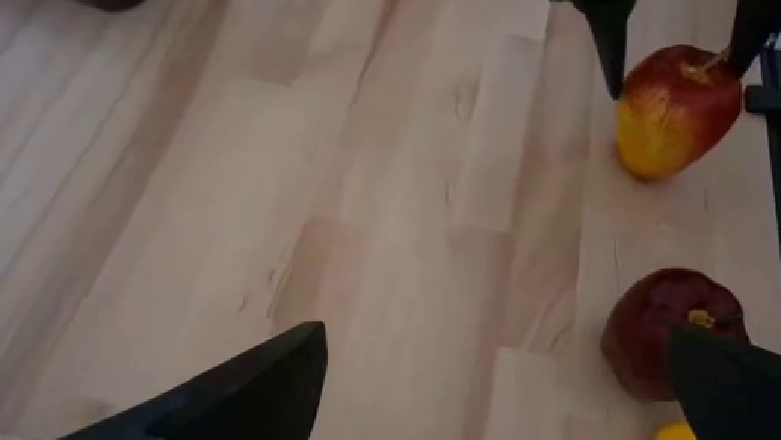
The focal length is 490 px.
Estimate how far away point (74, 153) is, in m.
0.33
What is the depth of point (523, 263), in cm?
33.1
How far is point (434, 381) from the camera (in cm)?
29.4
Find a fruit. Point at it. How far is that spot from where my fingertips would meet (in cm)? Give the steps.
Where the fingertips would meet: at (503, 347), depth ~ 11.0 cm
Fruit: at (677, 106), depth ~ 30.6 cm
Forward = object depth - fingertip depth = 30.6 - 11.0 = 19.6 cm
Right of the fingertips ~ 12.8 cm
Down from the fingertips ~ -11.7 cm
Distance = sqrt(forward**2 + right**2 + down**2) = sqrt(19.6**2 + 12.8**2 + (-11.7)**2) = 26.2 cm
